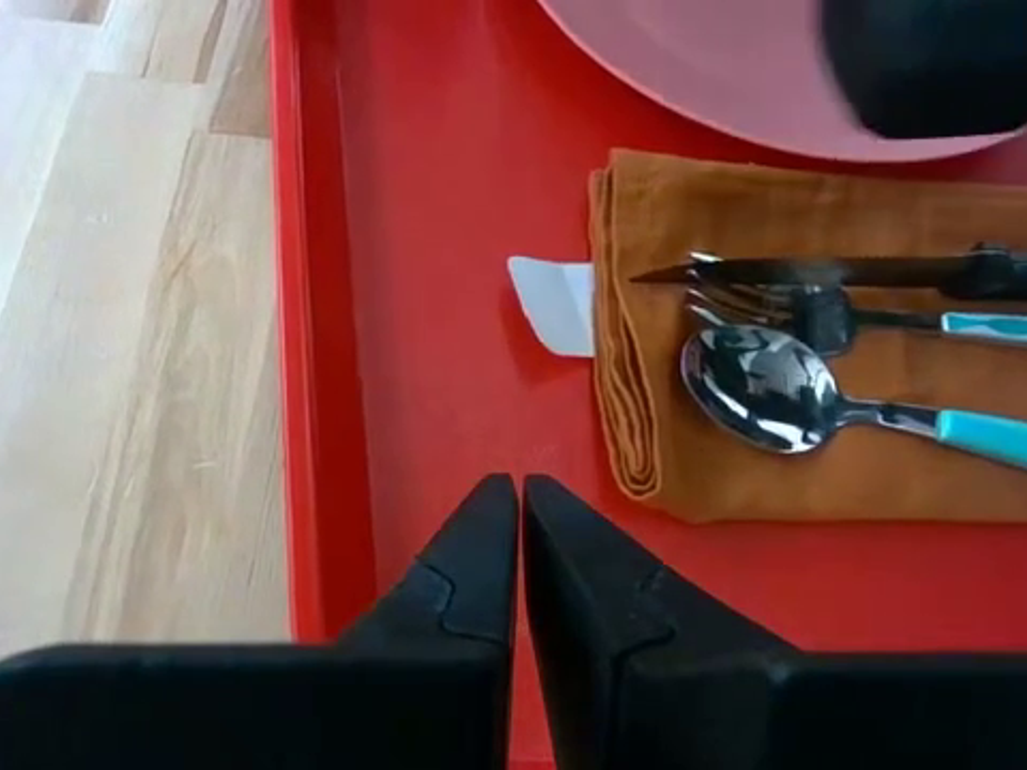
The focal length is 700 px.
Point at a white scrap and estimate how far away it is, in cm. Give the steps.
Position in the image: (548, 300)
Endpoints: (520, 308), (591, 308)
Size in the image = 591 - 520 = 71 px
Actual size ≈ 2.4 cm
Depth = focal length * actual size / size in the image = 700 * 2.4 / 71 = 23.7 cm
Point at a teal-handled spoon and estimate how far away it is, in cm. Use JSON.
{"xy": [1017, 439], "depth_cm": 21.8}
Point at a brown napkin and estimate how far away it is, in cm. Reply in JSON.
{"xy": [640, 407], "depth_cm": 21.4}
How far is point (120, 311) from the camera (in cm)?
23.3
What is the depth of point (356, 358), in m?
0.23
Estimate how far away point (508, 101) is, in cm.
26.6
